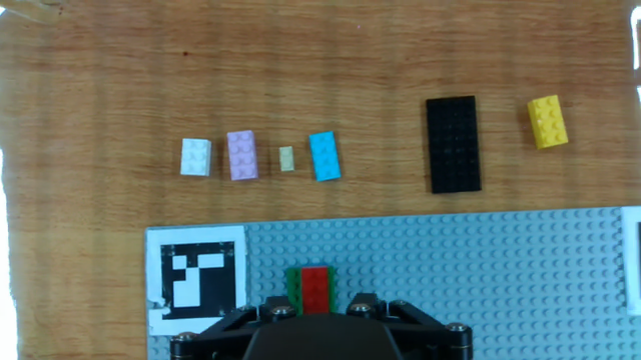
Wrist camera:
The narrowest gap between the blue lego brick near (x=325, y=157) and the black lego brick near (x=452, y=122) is 6.0 centimetres.
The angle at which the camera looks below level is 86°.
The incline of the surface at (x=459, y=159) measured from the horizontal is 3°.
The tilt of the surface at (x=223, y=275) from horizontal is 0°.
